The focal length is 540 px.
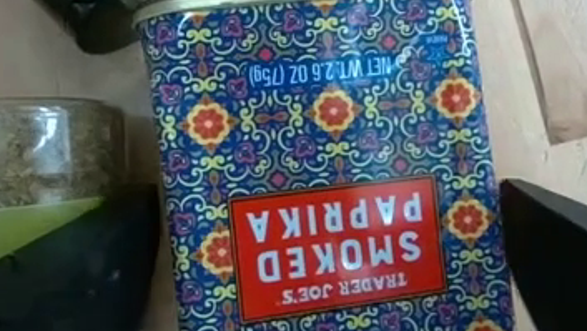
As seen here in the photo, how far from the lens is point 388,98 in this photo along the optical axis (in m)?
0.09

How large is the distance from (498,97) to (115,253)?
0.356 ft

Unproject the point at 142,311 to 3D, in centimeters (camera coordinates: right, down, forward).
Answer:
(-2.7, 2.6, 9.8)

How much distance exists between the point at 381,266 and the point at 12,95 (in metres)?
0.10

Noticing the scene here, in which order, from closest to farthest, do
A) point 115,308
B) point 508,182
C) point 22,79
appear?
1. point 115,308
2. point 508,182
3. point 22,79

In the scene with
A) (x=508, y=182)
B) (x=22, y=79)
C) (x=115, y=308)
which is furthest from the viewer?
(x=22, y=79)

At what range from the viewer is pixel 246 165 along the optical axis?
9.3 cm

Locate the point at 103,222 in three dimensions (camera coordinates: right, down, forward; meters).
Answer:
(-0.030, 0.009, 0.086)

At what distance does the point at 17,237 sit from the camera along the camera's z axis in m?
0.09

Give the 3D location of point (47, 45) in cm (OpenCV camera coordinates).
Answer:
(-6.2, -3.0, 13.3)

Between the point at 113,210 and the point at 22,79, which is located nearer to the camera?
the point at 113,210

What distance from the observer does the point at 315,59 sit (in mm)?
93

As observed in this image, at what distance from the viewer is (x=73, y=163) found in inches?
3.88

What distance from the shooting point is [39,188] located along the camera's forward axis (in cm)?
9.7

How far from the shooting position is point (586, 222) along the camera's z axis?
85 millimetres

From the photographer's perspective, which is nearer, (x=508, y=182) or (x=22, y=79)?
(x=508, y=182)

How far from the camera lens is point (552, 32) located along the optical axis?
0.15 meters

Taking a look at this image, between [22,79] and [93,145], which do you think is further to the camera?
[22,79]

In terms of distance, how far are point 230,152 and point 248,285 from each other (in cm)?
2.3

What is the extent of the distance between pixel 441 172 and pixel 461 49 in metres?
0.02

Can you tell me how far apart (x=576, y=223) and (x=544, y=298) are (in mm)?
16

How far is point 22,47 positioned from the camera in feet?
0.43

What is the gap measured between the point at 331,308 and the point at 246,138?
0.03 metres
